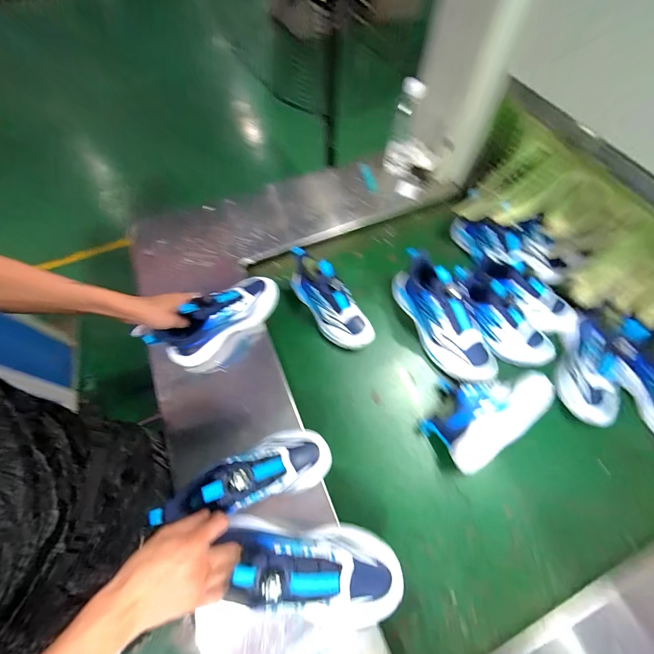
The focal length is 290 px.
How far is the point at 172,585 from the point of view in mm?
304

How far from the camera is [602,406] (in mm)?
533

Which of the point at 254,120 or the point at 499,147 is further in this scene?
the point at 254,120

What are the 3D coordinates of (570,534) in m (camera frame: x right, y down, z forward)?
(0.394, 0.337, 0.473)

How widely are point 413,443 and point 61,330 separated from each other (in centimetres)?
156.9

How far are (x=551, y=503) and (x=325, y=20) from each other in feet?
3.906

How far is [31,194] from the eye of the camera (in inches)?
65.23

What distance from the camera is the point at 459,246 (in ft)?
2.400

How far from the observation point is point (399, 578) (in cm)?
40.0

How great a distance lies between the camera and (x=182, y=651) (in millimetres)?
934

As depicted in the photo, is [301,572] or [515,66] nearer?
[301,572]

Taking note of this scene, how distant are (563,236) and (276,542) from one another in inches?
29.76

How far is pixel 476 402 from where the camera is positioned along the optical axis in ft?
1.715

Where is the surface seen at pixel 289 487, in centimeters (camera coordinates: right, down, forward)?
(-5.6, 23.9, 43.4)

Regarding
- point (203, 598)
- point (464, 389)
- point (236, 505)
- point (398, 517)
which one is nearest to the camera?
point (203, 598)

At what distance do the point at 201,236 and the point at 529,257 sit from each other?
79.7 centimetres

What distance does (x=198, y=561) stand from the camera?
1.073 feet

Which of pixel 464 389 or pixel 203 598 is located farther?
pixel 464 389

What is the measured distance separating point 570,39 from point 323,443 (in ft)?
3.142

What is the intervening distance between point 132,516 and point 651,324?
0.880 meters

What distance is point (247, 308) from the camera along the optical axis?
0.576 meters

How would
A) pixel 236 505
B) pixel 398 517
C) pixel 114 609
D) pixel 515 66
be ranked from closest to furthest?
pixel 114 609
pixel 236 505
pixel 398 517
pixel 515 66

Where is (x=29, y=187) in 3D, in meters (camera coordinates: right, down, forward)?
(-1.688, -0.795, 1.656)
